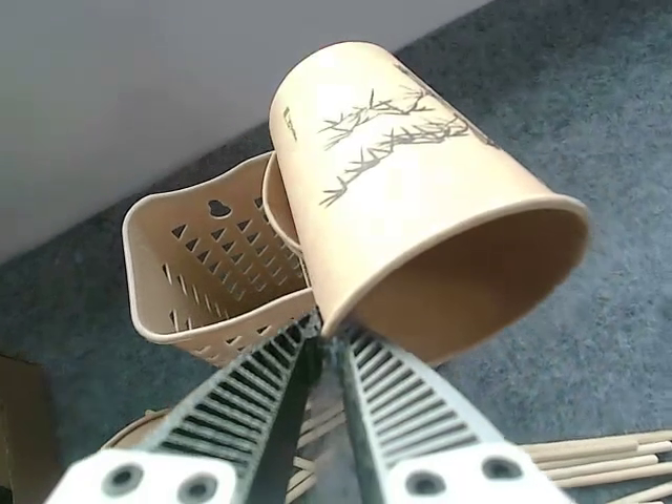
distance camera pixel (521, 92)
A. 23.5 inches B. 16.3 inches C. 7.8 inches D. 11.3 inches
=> B
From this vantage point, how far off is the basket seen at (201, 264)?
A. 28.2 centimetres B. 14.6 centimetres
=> A
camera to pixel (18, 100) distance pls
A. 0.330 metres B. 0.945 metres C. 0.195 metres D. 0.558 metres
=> A
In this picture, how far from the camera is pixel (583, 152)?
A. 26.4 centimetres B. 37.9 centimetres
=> B
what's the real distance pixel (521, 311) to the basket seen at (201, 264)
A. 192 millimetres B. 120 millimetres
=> A
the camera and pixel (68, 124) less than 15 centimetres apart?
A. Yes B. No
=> B
